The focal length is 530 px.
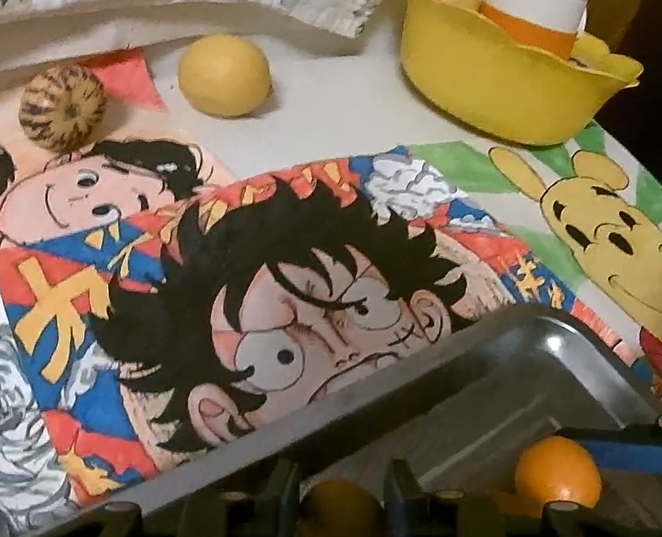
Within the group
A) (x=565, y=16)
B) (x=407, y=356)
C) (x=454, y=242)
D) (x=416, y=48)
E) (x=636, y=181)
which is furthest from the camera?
(x=636, y=181)

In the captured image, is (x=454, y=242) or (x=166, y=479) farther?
(x=454, y=242)

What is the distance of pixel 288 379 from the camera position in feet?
0.673

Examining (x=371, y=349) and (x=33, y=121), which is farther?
(x=33, y=121)

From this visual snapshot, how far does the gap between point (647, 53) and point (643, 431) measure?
0.487 metres

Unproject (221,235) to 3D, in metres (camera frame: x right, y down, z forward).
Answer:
(-0.054, -0.017, 0.252)

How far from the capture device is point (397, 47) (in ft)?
1.563

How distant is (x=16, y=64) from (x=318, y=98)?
8.56 inches

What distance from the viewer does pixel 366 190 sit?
30.8 cm

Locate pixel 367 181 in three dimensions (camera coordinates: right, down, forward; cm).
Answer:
(2.2, -5.3, 31.4)

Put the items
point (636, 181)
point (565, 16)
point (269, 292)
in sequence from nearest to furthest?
point (269, 292), point (565, 16), point (636, 181)

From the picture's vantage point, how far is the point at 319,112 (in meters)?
0.365

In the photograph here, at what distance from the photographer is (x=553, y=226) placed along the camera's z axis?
0.335 m

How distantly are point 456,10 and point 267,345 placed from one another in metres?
0.257

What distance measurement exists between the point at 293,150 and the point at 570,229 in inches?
7.82

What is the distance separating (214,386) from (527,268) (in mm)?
184

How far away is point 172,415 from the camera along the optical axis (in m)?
0.183

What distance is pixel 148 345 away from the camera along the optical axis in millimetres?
202

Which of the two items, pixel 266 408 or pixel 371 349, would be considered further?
pixel 371 349

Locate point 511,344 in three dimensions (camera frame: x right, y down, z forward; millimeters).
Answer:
(85, 35, 235)

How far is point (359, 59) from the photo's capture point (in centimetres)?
45.1

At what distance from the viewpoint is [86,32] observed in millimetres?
289

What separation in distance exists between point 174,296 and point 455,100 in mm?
267
